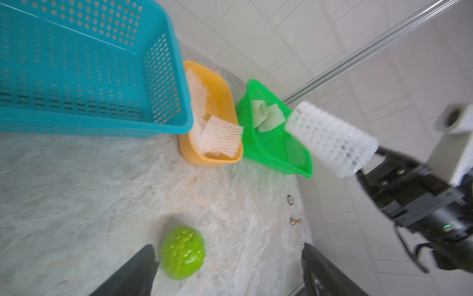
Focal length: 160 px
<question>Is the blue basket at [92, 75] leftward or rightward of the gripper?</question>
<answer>left</answer>
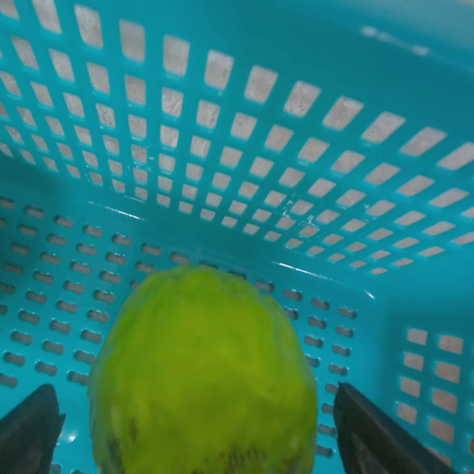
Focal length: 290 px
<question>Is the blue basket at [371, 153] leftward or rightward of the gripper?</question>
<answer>right</answer>
